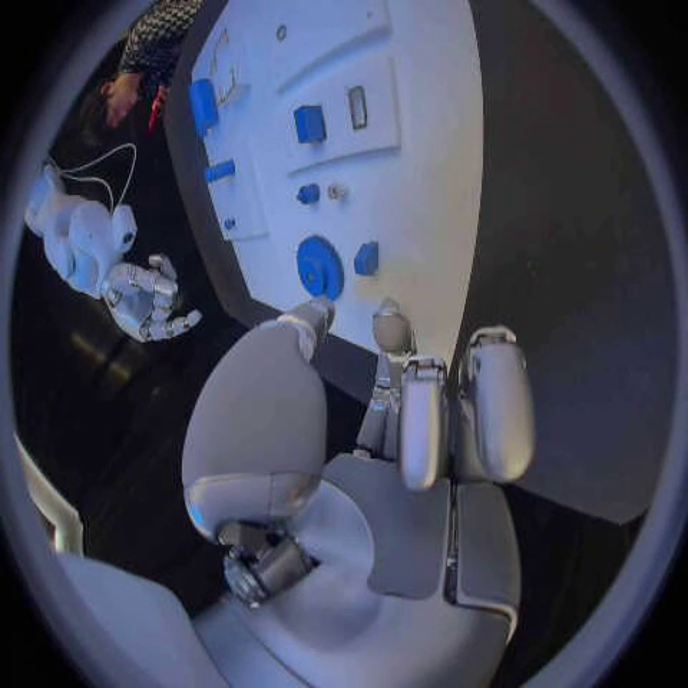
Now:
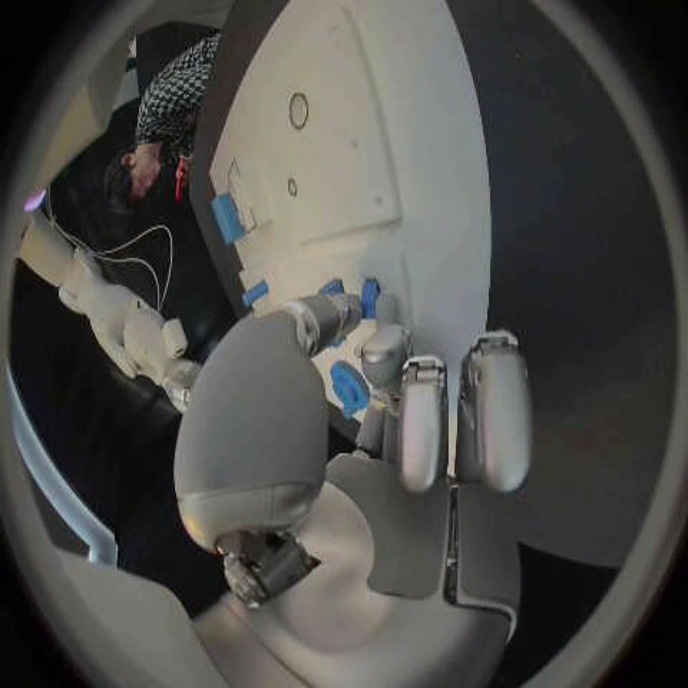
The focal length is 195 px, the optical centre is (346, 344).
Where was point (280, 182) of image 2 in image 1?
[269, 38]
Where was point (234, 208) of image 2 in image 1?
[212, 93]
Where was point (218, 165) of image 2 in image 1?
[202, 59]
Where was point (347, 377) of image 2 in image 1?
[316, 251]
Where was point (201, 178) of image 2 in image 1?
[179, 89]
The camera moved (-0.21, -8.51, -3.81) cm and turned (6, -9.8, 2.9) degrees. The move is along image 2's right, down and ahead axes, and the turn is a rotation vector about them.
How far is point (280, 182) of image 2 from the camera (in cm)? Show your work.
Same point in image 1: (269, 38)
Lens distortion: too large to triangulate
Depth by eye ≈ 14.8 cm
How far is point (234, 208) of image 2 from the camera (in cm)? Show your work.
Same point in image 1: (212, 93)
Lens distortion: too large to triangulate
Depth by eye ≈ 23.1 cm
